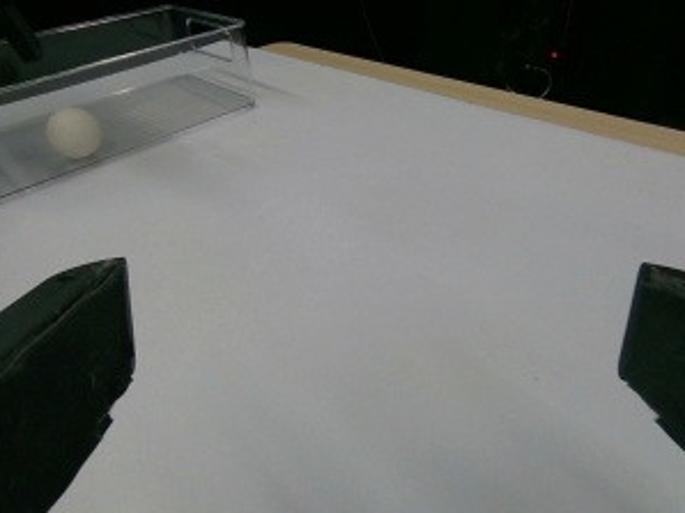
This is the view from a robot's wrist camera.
For the white ball @ [74, 132], the width is 42 mm.
From the lens, the white ball @ [74, 132] is about 398 mm away.
